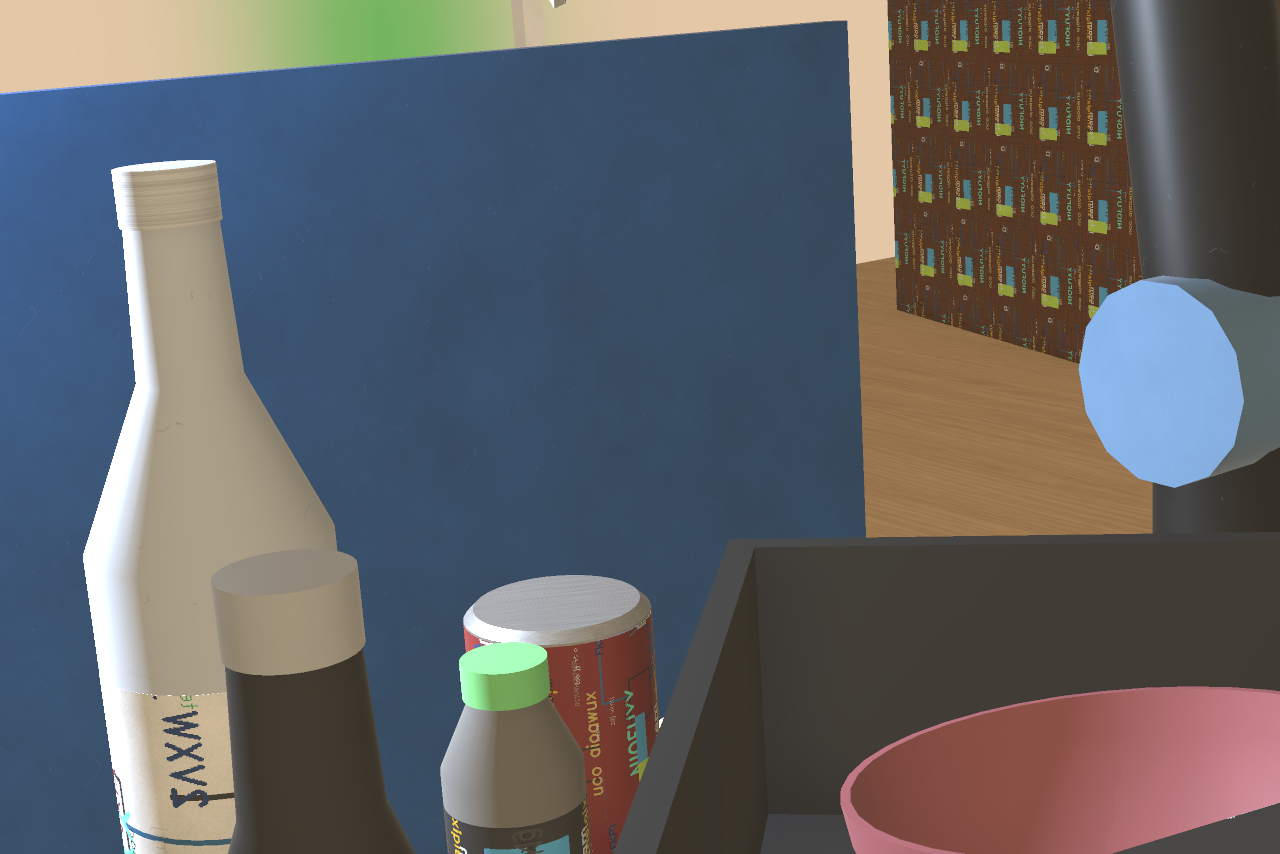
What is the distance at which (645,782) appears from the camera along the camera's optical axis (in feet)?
1.738

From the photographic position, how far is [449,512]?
106.7cm

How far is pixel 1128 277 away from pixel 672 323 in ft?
11.768

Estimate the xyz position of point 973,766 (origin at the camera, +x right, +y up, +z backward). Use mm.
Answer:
(109, -111, -601)

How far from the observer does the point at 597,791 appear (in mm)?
702

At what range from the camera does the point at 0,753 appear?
36.72 inches

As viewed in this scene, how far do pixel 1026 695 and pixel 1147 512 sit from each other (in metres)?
2.862

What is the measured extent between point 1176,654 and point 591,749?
23.4 cm

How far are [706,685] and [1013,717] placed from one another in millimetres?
103

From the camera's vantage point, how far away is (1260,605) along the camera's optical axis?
2.338 feet

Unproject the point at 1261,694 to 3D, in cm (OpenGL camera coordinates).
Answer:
(19.6, -8.4, -57.9)

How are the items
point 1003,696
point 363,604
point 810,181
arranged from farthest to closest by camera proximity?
point 810,181
point 363,604
point 1003,696

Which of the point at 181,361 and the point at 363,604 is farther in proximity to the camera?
the point at 363,604

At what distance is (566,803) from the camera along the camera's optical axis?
0.617m

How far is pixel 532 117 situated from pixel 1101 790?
1.922 feet

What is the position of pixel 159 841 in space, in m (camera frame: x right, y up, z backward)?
(-0.145, -0.125, -0.553)

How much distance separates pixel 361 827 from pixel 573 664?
308 millimetres

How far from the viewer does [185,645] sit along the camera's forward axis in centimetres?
53.4

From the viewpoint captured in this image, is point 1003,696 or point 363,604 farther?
point 363,604

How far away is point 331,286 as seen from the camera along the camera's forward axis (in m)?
1.001

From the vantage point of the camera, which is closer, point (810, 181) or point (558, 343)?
point (558, 343)

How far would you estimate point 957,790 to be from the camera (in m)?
0.596

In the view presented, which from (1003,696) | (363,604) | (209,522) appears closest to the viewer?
(209,522)
